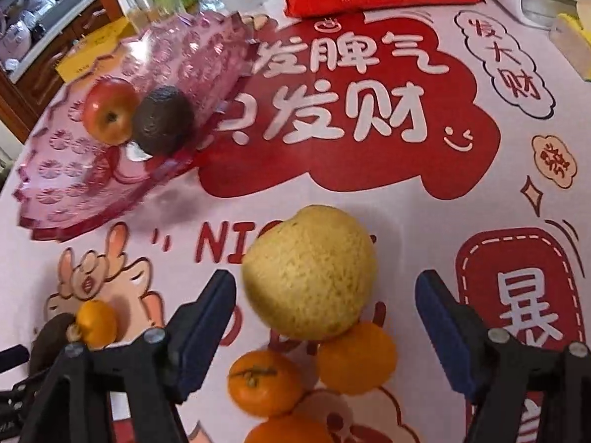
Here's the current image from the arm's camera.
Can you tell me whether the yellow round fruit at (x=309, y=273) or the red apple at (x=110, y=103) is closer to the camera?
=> yellow round fruit
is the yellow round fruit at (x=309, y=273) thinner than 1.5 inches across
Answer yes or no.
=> No
